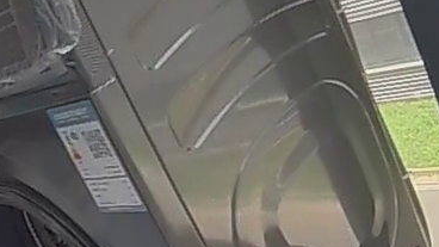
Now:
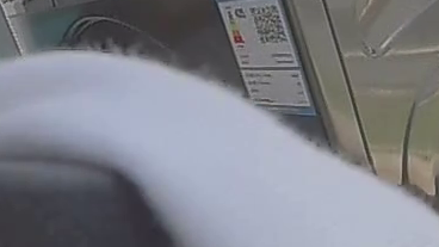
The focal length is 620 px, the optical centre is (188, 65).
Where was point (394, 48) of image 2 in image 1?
[211, 139]
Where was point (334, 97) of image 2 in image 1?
[159, 192]
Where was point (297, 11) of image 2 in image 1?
[117, 131]
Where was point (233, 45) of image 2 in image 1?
[73, 160]
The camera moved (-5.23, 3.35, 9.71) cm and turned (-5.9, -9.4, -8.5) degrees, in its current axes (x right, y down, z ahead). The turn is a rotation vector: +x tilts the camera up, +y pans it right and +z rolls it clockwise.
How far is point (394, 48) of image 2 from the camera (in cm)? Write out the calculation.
In image 1: (211, 139)
Lens distortion: too large to triangulate
Depth by eye ≈ 48.1 cm
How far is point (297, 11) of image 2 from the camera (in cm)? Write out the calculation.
In image 1: (117, 131)
Lens distortion: small
Without the rotation = (117, 131) rotated by (5.9, 9.4, 8.5) degrees = (215, 63)
Disparity in x = 215 − 297 = -82 px
Pixels from centre = 215 − 188 = 27 px
Depth = (focal length × move right − pixels from centre × move ahead) / disparity = (620 × (-5.23) − 27 × 9.71) / (-82) = (-3242.6 − 262.17) / (-82) = -3504.77 / (-82) = 42.7 cm
